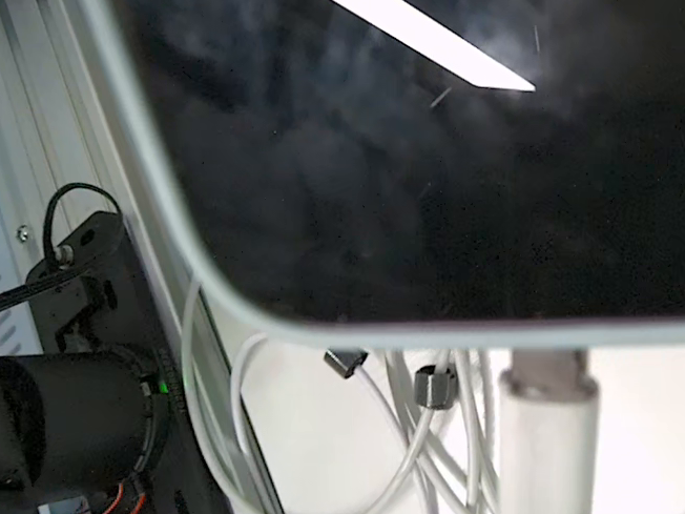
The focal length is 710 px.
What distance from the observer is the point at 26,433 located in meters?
0.337

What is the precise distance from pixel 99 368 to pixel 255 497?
92mm

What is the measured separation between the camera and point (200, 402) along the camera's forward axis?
388 mm

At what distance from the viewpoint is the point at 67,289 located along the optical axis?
425 mm

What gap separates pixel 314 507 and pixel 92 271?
17.3 centimetres

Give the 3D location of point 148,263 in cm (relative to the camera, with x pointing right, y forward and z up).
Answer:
(-9.5, 41.8, -0.2)

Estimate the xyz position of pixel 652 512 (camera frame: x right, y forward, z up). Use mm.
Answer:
(117, 251, -90)

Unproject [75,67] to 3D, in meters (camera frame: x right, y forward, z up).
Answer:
(-0.148, 0.473, 0.106)

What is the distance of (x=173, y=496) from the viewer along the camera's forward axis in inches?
15.02

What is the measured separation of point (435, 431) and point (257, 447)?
104mm

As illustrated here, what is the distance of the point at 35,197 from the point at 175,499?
0.639 ft

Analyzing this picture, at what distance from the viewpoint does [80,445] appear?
14.06 inches

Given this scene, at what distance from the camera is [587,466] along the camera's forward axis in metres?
0.074

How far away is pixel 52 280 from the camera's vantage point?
1.241 feet

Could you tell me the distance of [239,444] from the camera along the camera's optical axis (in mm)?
376

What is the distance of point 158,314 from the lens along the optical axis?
0.411 meters
